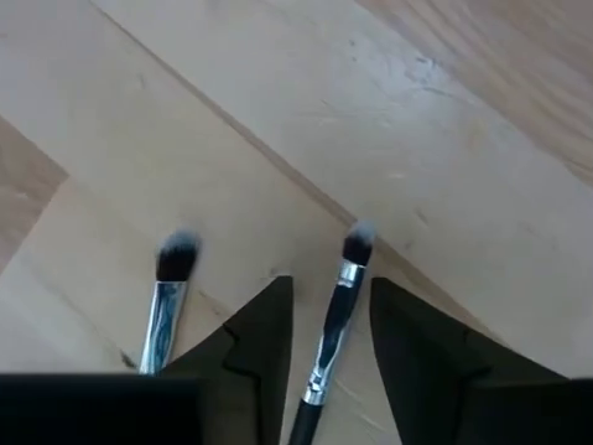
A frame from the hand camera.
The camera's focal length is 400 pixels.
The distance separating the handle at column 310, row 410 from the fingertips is 3.0 centimeters.
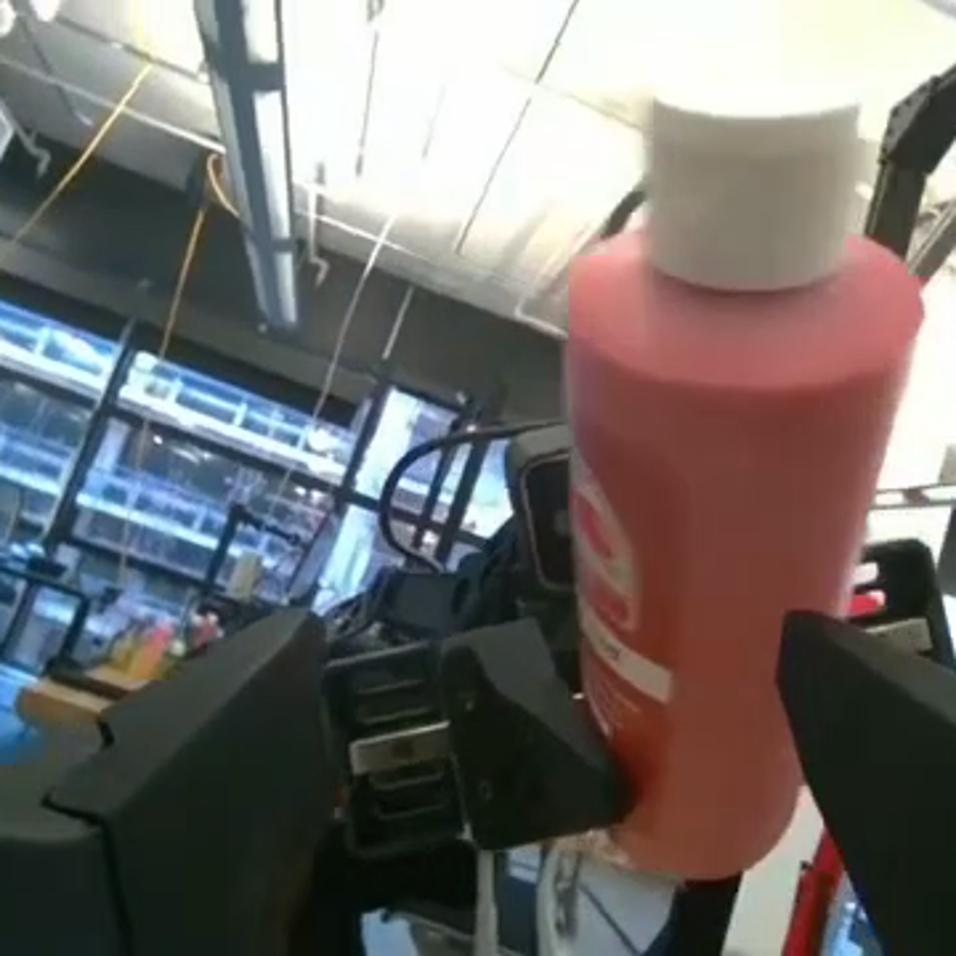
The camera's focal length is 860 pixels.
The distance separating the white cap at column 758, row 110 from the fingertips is 6.6 centimeters.
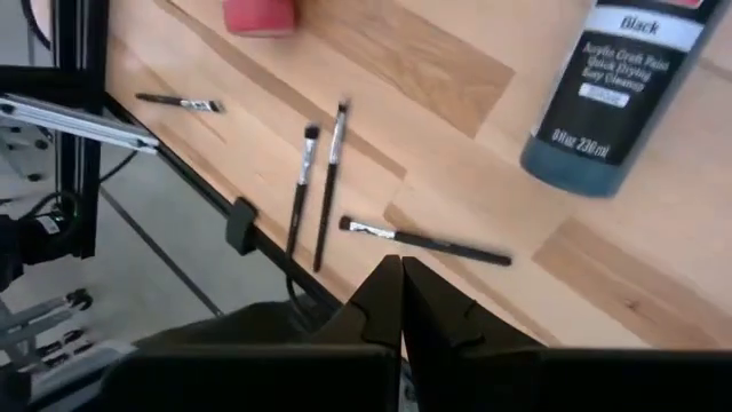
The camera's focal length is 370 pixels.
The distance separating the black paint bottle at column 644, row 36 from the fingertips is 13.7 centimeters.
